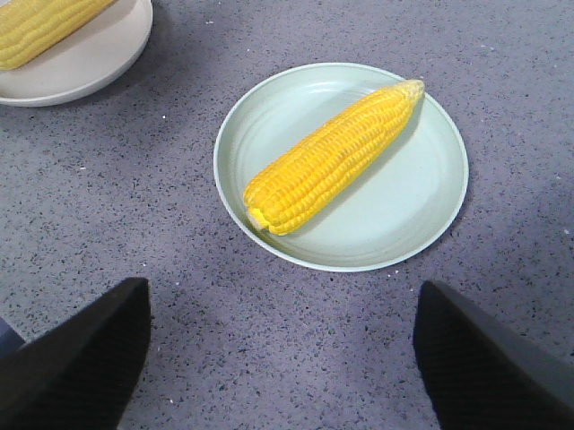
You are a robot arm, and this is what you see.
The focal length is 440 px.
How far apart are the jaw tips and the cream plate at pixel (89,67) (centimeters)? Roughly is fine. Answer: 36 centimeters.
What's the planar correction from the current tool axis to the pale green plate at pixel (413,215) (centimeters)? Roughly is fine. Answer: Right: 9 centimeters, then down: 5 centimeters.
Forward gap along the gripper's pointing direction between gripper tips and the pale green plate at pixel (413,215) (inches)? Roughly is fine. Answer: 7 inches.
